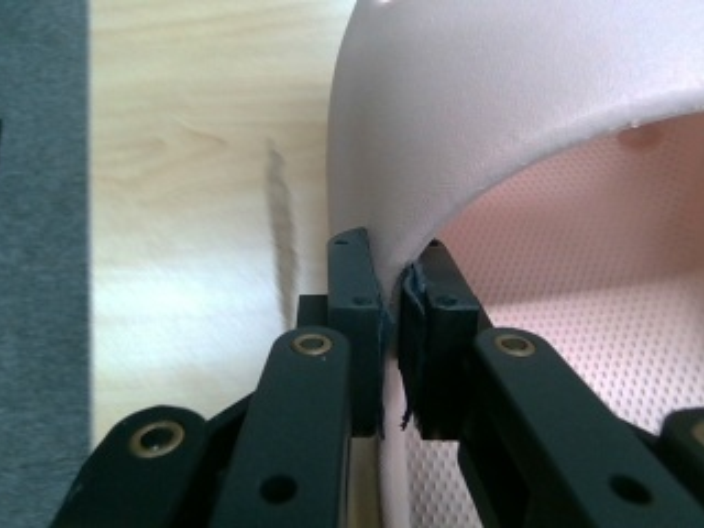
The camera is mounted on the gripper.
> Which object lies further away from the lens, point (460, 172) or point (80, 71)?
point (80, 71)
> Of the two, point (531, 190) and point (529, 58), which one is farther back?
point (531, 190)
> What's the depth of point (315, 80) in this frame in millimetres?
217
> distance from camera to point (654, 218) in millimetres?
187
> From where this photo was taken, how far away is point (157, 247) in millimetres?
183
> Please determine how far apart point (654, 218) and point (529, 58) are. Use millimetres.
136
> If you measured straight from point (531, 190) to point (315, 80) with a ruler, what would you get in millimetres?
106
